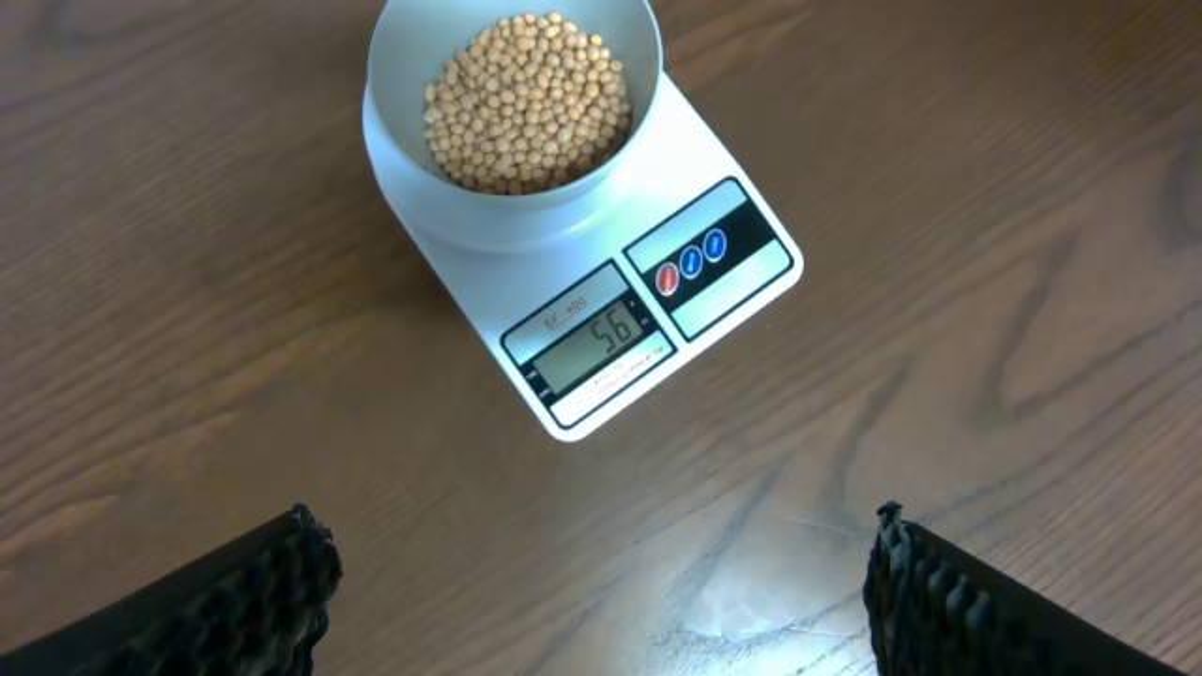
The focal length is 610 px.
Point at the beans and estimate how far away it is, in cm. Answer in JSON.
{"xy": [528, 102], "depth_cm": 27.9}
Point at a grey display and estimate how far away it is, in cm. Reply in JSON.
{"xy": [598, 335], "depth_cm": 29.4}
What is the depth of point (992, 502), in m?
0.30
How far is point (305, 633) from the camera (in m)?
0.09
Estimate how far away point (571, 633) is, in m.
0.29
